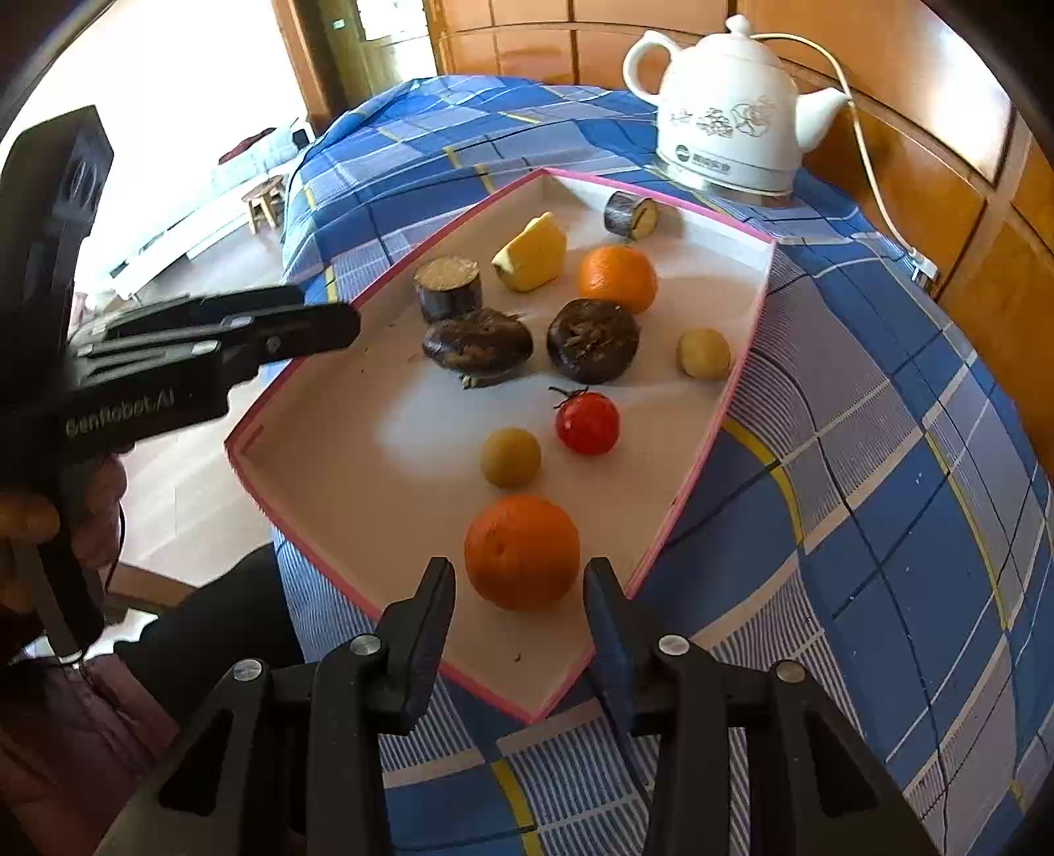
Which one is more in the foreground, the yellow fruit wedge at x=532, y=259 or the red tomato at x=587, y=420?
The red tomato
